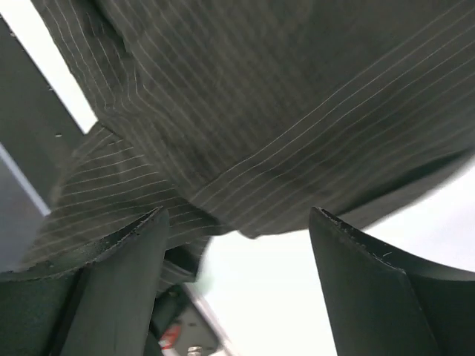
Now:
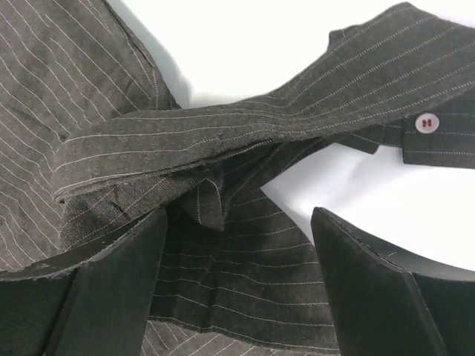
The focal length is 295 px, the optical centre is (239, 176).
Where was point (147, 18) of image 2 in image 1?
out of view
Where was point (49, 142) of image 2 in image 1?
out of view
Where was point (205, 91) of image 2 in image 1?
out of view
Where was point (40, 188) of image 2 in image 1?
out of view
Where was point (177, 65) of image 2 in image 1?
out of view
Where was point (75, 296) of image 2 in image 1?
on the gripper
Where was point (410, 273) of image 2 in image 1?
on the gripper
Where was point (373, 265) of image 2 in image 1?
on the gripper
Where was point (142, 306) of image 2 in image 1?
on the gripper
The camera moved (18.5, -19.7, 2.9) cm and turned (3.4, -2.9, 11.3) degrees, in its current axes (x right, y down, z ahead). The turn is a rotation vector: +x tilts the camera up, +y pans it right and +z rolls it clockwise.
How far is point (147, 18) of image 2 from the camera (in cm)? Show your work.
Same point in image 1: out of view, so can't triangulate
Depth by eye ~ 19.2 cm
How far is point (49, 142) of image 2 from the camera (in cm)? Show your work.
Same point in image 1: out of view, so can't triangulate
Depth by eye ~ 21.2 cm
